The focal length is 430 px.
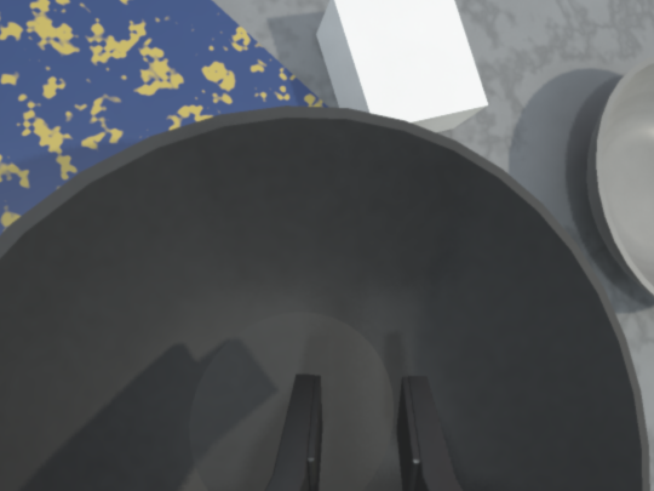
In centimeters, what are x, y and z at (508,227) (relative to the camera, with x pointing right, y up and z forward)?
(5.7, 0.6, 13.3)

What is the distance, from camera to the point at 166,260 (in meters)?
0.13

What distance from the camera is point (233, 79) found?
0.564 ft

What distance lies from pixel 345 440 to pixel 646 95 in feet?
0.73

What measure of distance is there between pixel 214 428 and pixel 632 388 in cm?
13.5

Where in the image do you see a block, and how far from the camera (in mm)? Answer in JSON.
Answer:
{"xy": [401, 55], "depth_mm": 163}

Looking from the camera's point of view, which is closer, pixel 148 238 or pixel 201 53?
pixel 148 238

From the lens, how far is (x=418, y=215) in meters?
0.14

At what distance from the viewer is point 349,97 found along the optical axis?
170 mm

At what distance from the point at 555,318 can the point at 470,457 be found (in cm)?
6.3

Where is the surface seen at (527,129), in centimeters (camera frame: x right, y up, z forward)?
(10.0, 5.8, 20.9)

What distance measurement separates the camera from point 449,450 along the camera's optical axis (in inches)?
6.46

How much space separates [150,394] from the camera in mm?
145

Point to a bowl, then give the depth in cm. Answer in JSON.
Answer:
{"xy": [204, 330], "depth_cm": 15.3}

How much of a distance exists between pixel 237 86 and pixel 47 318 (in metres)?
0.11

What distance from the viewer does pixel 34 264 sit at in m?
0.10

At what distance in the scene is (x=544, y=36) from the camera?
0.22m
